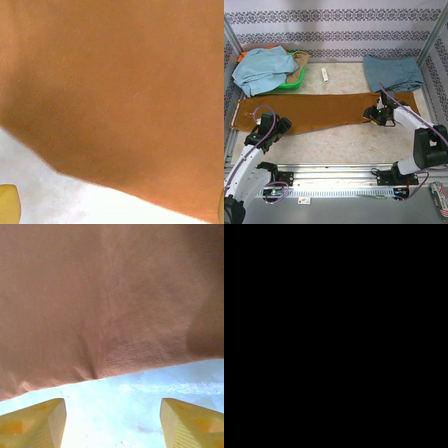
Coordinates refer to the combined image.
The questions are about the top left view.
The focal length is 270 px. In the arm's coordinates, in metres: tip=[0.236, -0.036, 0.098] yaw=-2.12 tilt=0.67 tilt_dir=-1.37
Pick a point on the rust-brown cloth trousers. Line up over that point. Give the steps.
Rust-brown cloth trousers: pixel (143, 57)
Going straight down, the gripper lands at: (51, 154)
Gap right in the image ≈ 0.068 m
Gap up in the image ≈ 0.064 m
Image right, in the arm's axes = (cos(yaw), sin(yaw)) = (cos(-2.12), sin(-2.12)) = (-0.522, -0.853)
Image up, in the arm's axes = (-sin(yaw), cos(yaw)) = (0.853, -0.522)
Move = gap right * image right + gap up * image up = 0.068 * (-0.522, -0.853) + 0.064 * (0.853, -0.522) = (0.019, -0.091) m
Target = tip + move = (0.236, -0.036) + (0.019, -0.091) = (0.255, -0.127) m
Distance to move = sqrt(0.019^2 + (-0.091)^2) = 0.093 m
Lined up before the move (within 0.02 m)? 0.093 >= 0.02, so no
